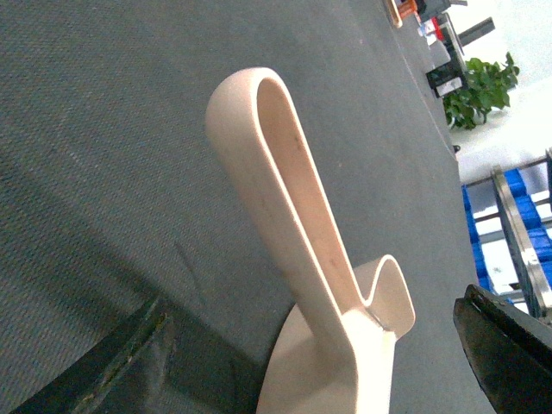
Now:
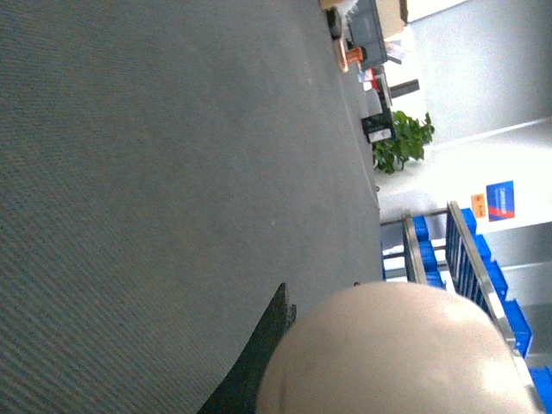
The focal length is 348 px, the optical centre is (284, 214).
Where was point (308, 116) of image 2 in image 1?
[363, 74]
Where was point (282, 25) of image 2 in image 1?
out of view
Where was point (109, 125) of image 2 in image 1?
[206, 89]
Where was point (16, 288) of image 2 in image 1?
[175, 187]
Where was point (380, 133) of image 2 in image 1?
[450, 84]
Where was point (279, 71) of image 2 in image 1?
[329, 35]
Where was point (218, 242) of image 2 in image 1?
hidden
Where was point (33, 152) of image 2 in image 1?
[168, 107]
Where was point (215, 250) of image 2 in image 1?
hidden
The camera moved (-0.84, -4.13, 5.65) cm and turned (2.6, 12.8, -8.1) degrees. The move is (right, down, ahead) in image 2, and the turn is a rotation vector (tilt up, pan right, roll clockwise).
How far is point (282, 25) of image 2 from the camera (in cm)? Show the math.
Match in image 1: out of view, so can't triangulate
Estimated depth ~ 51.7 cm
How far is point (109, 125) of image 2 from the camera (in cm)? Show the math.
Match in image 1: (206, 89)
Lens distortion: small
Without the rotation = (206, 89) rotated by (-2.6, -12.8, 8.1) degrees = (140, 82)
Disparity in y = 82 - 125 = -43 px
Pixels from centre = 82 - 214 = -132 px
Depth = (focal length * move down - pixels from centre * move ahead) / disparity = (348 * (-4.13) - (-132) * 5.65) / (-43) = (-1437.24 - (-745.8)) / (-43) = -691.44 / (-43) = 16.1 cm
